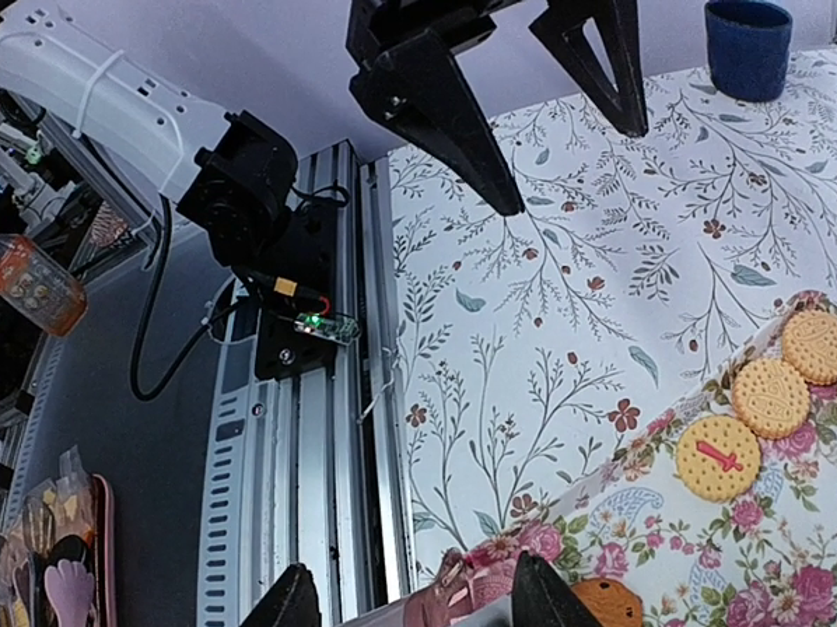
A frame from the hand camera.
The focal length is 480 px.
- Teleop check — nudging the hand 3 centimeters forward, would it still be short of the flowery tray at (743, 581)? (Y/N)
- Y.
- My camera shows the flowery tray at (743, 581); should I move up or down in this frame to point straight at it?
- Down.
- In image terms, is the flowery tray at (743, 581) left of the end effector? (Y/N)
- N.
